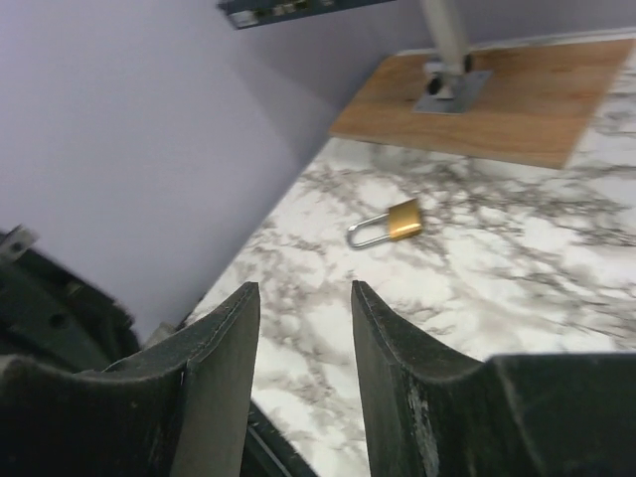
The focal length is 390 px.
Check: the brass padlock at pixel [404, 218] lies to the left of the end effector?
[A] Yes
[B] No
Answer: [B] No
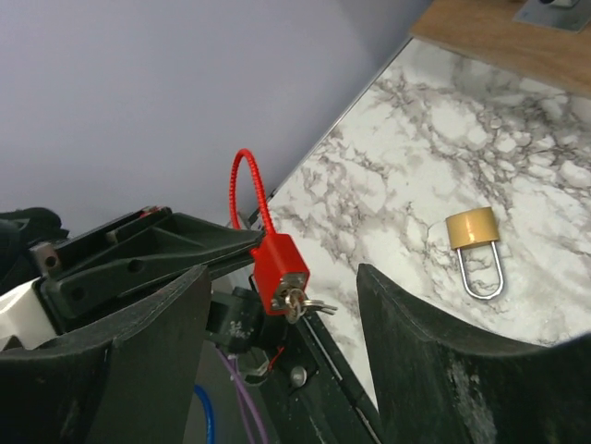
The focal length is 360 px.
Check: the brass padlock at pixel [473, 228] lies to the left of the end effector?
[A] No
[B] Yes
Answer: [A] No
